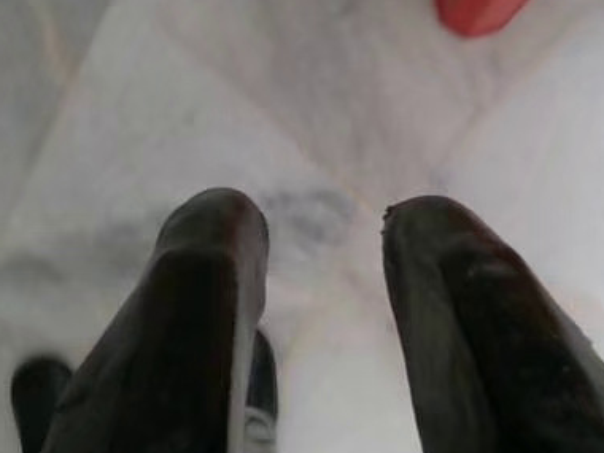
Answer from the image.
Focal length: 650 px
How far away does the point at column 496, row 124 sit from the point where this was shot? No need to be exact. about 25 in
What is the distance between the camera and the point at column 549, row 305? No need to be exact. about 3 in
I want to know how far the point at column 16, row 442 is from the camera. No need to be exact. about 26 in
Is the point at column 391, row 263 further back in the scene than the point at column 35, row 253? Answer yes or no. no
